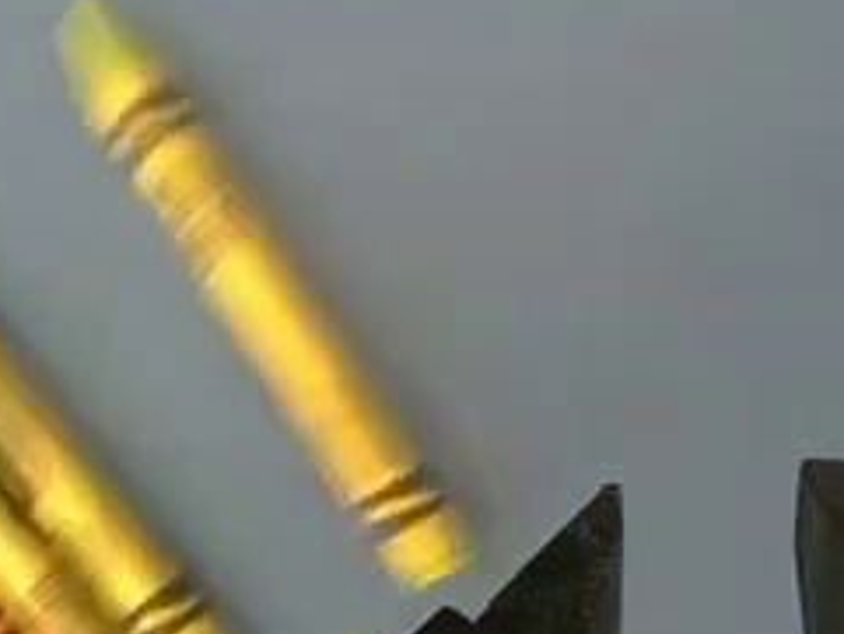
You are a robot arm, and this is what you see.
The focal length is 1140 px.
To grasp the yellow crayon near x=141, y=120, the gripper must open about 1.2 centimeters.
At its longest, the yellow crayon near x=141, y=120 measures roughly 9.6 centimeters.
The yellow crayon near x=141, y=120 sits 15.8 centimeters from the camera.
